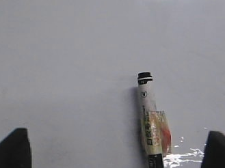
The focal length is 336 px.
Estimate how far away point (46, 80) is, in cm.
37.0
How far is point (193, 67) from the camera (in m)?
0.370
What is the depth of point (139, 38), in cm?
37.9
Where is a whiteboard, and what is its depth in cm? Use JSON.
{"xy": [35, 9], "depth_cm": 38.9}
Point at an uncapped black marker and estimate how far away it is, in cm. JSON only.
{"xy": [154, 139], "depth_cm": 32.9}
